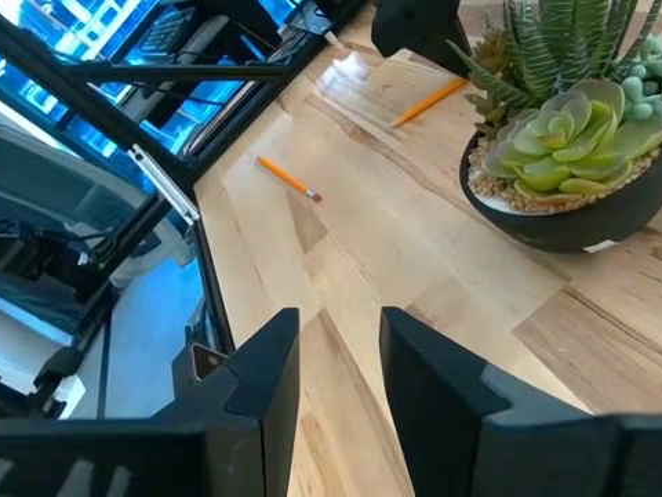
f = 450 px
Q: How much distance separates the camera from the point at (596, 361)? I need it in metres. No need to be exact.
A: The depth is 0.22 metres.
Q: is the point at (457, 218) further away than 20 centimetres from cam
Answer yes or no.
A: yes
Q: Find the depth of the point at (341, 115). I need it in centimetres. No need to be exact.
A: It's about 52 centimetres away.
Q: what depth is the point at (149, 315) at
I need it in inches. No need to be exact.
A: Around 101 inches.
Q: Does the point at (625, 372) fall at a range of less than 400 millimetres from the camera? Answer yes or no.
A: yes
